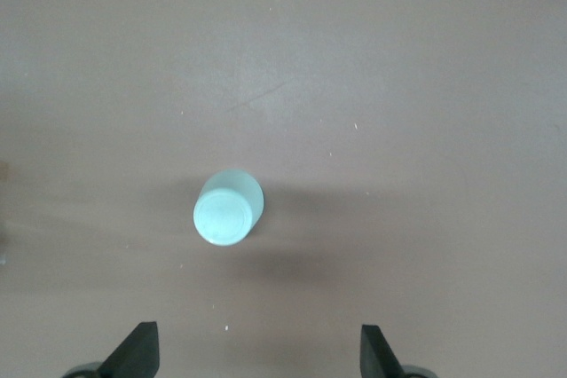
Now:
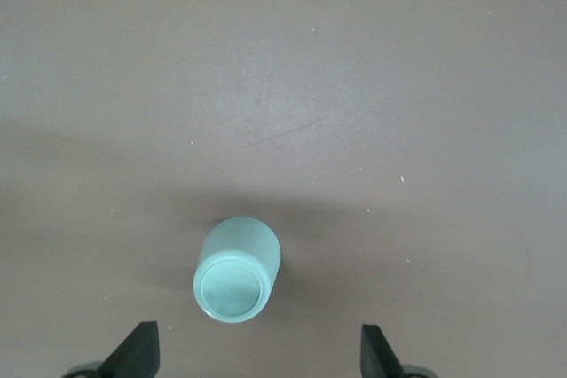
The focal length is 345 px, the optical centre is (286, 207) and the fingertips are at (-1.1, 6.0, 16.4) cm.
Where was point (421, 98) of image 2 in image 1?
[365, 57]
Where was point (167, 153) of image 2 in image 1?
[162, 124]
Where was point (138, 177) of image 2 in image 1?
[141, 146]
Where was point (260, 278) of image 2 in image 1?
[246, 211]
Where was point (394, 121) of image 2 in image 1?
[344, 78]
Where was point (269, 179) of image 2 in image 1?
[248, 137]
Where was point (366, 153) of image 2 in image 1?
[324, 108]
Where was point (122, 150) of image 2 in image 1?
[125, 125]
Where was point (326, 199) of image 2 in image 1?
[295, 149]
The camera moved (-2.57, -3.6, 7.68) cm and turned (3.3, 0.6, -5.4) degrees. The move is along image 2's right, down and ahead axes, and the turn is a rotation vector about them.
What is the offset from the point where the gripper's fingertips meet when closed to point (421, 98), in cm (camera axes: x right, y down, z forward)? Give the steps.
Match in image 1: (365, 57)
Lens distortion: small
Without the rotation = (365, 57) rotated by (-3.3, -0.6, 5.4) degrees = (372, 88)
Parallax in x = 372 - 421 = -49 px
Pixels from centre = 372 - 286 = 86 px
Depth = (focal length × move right - pixels from centre × move ahead) / parallax = (345 × (-2.57) - 86 × 7.68) / (-49) = (-886.65 - 660.48) / (-49) = -1547.13 / (-49) = 31.6 cm
Right of the camera ≈ 12.5 cm
Down from the camera ≈ -10.1 cm
From the fingertips = (right, down, depth) - fingertips = (12.5, -10.1, 31.6) - (-1.1, 6.0, 16.4) = (13.6, -16.1, 15.2) cm
Would the fingertips close on that exact spot? no
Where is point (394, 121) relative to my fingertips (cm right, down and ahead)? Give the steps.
Match in image 1: (344, 78)
Lens distortion: small
Without the rotation = (344, 78) rotated by (-3.3, -0.6, 5.4) degrees = (350, 106)
Parallax in x = 350 - 394 = -44 px
Pixels from centre = 350 - 286 = 64 px
Depth = (focal length × move right - pixels from centre × move ahead) / parallax = (345 × (-2.57) - 64 × 7.68) / (-44) = (-886.65 - 491.52) / (-44) = -1378.17 / (-44) = 31.3 cm
Right of the camera = (x - centre x) × depth / focal length = (394 - 286) × 31.3 / 345 = 9.8 cm
Down from the camera = (y - centre y) × depth / focal length = (121 - 207) × 31.3 / 345 = -7.8 cm
From the fingertips = (right, down, depth) - fingertips = (9.8, -7.8, 31.3) - (-1.1, 6.0, 16.4) = (10.9, -13.8, 14.9) cm
Would the fingertips close on that exact spot? no
